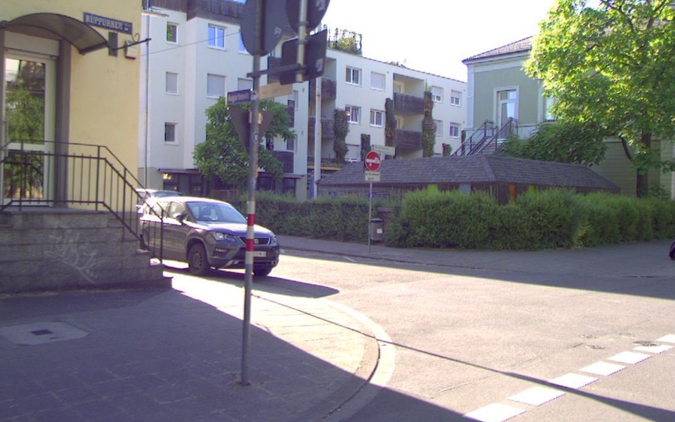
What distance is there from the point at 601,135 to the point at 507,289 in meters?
27.2

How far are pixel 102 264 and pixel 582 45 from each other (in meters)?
26.3

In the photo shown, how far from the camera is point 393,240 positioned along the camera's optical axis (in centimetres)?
2203

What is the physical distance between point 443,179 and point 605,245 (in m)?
5.27

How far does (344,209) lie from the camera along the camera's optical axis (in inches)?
947

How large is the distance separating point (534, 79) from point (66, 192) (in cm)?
3364

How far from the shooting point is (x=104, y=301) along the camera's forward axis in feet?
25.0

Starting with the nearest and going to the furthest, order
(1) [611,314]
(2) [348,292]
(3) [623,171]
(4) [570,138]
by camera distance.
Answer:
(1) [611,314] < (2) [348,292] < (4) [570,138] < (3) [623,171]

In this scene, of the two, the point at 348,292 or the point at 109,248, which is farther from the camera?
the point at 348,292

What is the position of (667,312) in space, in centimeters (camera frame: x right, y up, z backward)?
(451, -135, -984)

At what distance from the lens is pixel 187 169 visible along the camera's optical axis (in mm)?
36934

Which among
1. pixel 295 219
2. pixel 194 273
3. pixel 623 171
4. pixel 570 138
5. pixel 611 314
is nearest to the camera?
pixel 611 314

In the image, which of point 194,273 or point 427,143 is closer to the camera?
point 194,273

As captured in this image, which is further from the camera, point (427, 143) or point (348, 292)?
point (427, 143)

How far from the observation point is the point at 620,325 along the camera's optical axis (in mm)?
8684

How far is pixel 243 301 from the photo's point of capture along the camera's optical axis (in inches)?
346

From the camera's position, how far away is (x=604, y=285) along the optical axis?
1304cm

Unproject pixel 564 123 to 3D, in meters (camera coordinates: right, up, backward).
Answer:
(10.03, 3.81, -31.06)

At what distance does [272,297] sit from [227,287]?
940 mm

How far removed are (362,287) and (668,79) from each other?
22.2m

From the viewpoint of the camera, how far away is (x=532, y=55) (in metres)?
31.8

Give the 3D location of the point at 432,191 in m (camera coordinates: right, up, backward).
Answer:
(2.92, 0.61, -21.33)

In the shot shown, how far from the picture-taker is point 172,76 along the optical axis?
1439 inches
